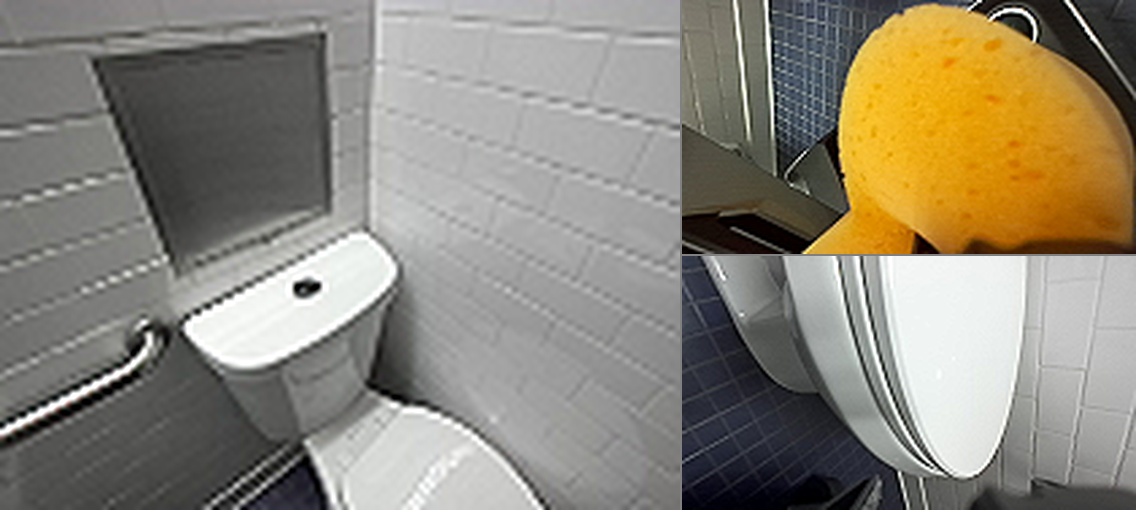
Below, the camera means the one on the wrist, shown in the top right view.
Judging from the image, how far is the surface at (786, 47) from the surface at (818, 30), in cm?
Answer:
18.9cm
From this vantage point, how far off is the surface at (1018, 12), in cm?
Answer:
22.8cm
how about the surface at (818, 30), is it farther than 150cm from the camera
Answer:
no
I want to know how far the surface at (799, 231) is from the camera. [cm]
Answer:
24.5cm
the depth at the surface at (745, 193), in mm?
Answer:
226mm
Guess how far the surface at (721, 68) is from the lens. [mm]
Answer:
819mm
